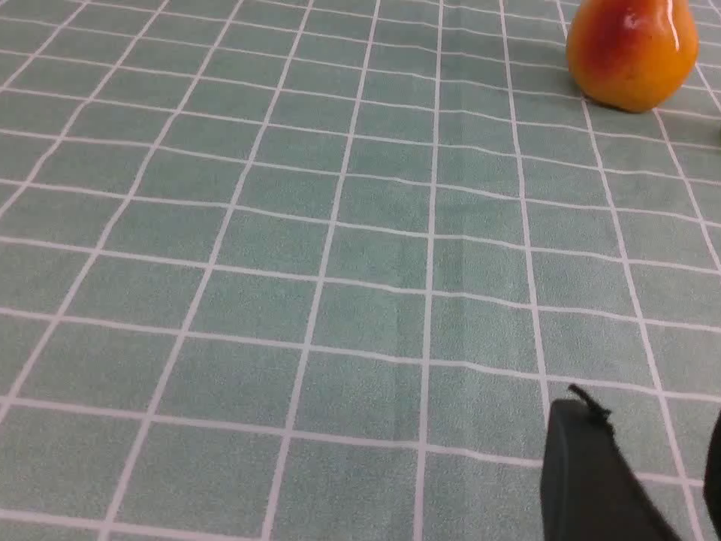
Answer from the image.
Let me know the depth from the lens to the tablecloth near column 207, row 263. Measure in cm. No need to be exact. Depth: 30 centimeters.
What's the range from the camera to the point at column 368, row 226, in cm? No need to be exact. It's roughly 33 centimeters from the lens.
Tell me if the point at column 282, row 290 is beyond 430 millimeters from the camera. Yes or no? no
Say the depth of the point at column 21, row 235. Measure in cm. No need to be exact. It's about 30 centimeters away.
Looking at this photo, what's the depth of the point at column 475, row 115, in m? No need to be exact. It's roughly 0.42 meters from the lens.
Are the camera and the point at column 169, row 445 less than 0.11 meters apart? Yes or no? no
